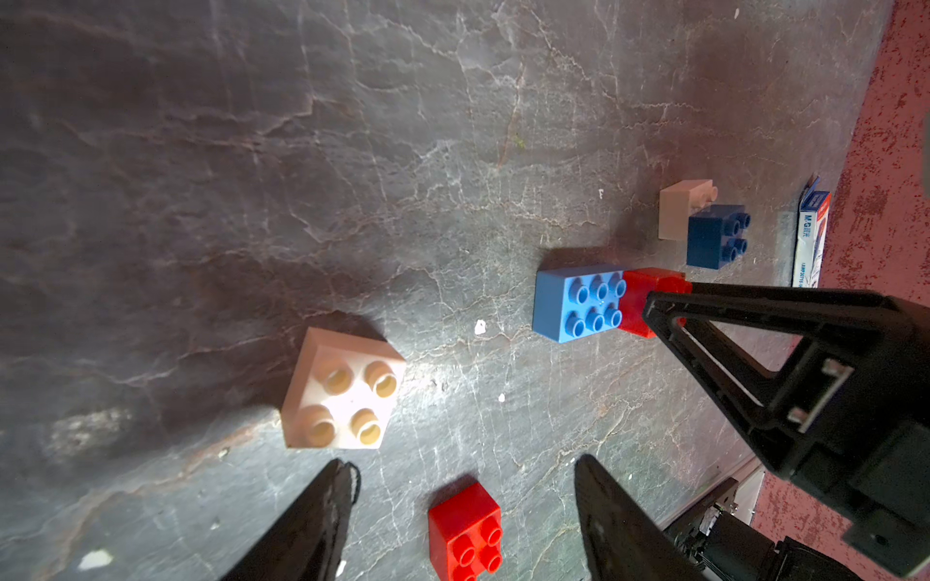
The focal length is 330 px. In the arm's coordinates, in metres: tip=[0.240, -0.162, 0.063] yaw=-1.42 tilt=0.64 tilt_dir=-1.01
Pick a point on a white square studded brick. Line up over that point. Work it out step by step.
White square studded brick: pixel (342, 390)
Spot straight below the gripper: (391, 391)
Gap right in the picture ~ -0.025 m
Gap up in the picture ~ 0.019 m
Picture right, in the arm's axes = (cos(yaw), sin(yaw)) = (cos(-1.42), sin(-1.42)) = (0.150, -0.989)
Picture up, in the arm's axes = (-sin(yaw), cos(yaw)) = (0.989, 0.150)
Move = gap right * picture right + gap up * picture up = -0.025 * (0.150, -0.989) + 0.019 * (0.989, 0.150) = (0.015, 0.028) m
Goal = tip + move = (0.240, -0.162) + (0.015, 0.028) = (0.255, -0.134) m
Length of the move = sqrt(0.015**2 + 0.028**2) = 0.032 m
Lined up already (within 0.02 m)? 0.032 >= 0.02, so no
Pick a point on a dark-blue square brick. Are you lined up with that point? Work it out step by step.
Dark-blue square brick: pixel (717, 236)
Spot straight below the gripper: (391, 391)
Gap right in the picture ~ 0.201 m
Gap up in the picture ~ 0.054 m
Picture right, in the arm's axes = (cos(yaw), sin(yaw)) = (cos(-1.42), sin(-1.42)) = (0.150, -0.989)
Picture up, in the arm's axes = (-sin(yaw), cos(yaw)) = (0.989, 0.150)
Move = gap right * picture right + gap up * picture up = 0.201 * (0.150, -0.989) + 0.054 * (0.989, 0.150) = (0.084, -0.191) m
Goal = tip + move = (0.240, -0.162) + (0.084, -0.191) = (0.324, -0.353) m
Length of the move = sqrt(0.084**2 + (-0.191)**2) = 0.209 m
Lined up (within 0.02 m)? 0.209 >= 0.02, so no
